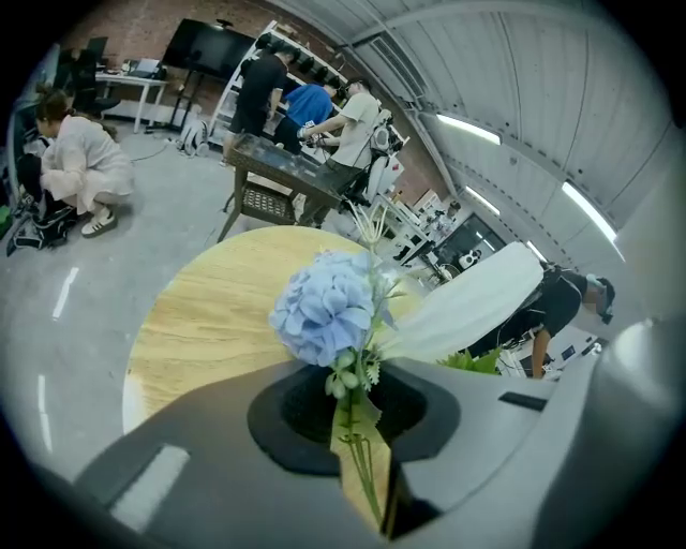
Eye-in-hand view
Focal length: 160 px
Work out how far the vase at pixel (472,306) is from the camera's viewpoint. Approximately 0.14m
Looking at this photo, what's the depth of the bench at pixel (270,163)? Approximately 0.64m
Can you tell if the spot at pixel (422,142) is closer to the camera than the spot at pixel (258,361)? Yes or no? No
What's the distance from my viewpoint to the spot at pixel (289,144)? Approximately 2.04m
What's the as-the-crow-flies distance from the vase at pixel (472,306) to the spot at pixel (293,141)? Approximately 2.91m
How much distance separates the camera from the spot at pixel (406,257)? Approximately 2.24m
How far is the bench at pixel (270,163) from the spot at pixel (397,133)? Approximately 3.05m
